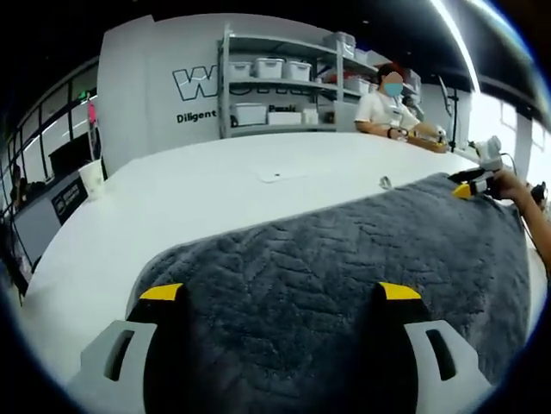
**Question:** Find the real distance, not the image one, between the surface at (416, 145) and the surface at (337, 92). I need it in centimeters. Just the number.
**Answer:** 153.5

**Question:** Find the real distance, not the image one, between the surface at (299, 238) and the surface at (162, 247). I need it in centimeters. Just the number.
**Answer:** 14.1

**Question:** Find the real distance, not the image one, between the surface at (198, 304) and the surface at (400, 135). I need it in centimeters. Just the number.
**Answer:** 141.1

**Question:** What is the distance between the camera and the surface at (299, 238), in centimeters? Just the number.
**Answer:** 16.9

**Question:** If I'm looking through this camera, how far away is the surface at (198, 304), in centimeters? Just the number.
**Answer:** 9.8

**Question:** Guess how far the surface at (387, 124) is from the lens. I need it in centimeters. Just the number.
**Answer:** 107.1

